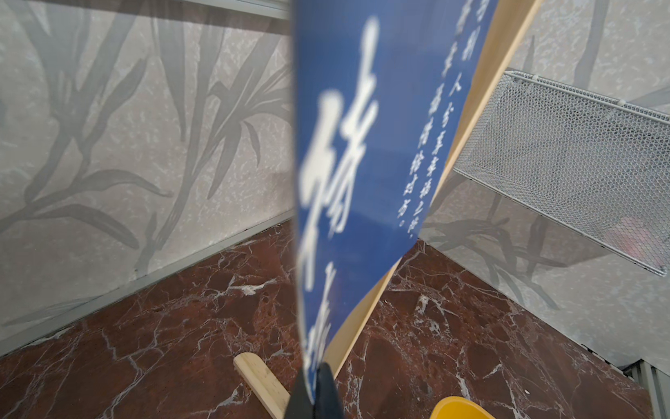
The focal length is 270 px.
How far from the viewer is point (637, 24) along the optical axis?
48.5 centimetres

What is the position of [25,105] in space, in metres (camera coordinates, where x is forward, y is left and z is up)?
(0.255, 0.313, 0.098)

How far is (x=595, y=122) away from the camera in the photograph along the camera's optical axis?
0.522 meters

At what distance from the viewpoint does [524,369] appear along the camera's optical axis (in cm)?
49.6

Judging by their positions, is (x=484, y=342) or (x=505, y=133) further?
(x=505, y=133)

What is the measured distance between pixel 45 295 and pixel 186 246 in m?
0.200

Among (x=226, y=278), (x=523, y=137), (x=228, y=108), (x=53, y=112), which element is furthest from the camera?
(x=523, y=137)

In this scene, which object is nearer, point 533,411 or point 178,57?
point 178,57

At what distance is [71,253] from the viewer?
34.6cm

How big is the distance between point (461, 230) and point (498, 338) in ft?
0.883

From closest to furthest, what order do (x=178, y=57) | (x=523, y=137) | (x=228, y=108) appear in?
(x=178, y=57) → (x=228, y=108) → (x=523, y=137)

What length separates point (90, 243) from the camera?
36.0 cm

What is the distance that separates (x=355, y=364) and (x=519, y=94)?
1.829 ft

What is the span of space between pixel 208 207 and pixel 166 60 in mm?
237

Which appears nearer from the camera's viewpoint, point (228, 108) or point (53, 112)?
point (53, 112)

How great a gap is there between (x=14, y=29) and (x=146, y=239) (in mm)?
279

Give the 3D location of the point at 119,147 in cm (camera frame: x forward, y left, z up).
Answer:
(33.9, 28.2, 7.5)

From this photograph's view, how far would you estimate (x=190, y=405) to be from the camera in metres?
0.315

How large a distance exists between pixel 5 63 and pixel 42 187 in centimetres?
12.2

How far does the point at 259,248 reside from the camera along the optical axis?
54.6cm

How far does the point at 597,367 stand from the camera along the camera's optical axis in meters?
0.547

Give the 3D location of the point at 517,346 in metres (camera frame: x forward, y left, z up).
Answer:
(0.534, -0.338, -0.242)

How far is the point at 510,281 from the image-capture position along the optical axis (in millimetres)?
701
